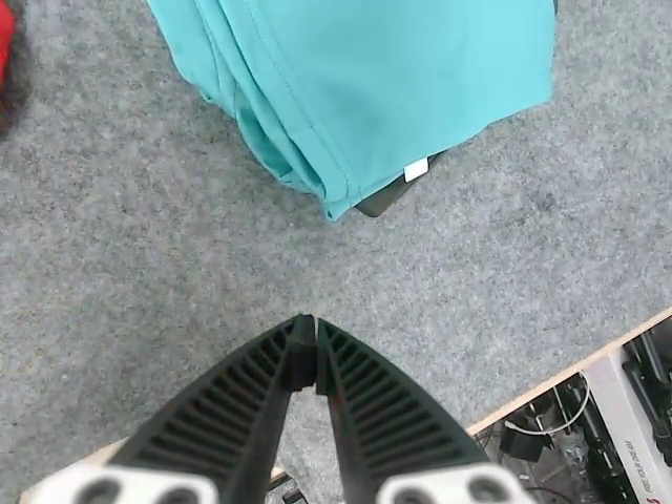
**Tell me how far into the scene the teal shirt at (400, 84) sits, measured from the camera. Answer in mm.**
Somewhere near 225 mm.

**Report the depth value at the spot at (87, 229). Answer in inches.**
The camera is 9.4 in from the spot at (87, 229).

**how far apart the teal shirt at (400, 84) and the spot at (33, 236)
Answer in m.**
Looks like 0.194 m.

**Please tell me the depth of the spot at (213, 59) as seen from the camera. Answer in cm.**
Maybe 21.6 cm.

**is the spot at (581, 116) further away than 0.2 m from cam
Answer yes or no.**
yes

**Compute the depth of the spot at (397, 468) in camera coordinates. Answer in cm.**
8.1 cm or so.

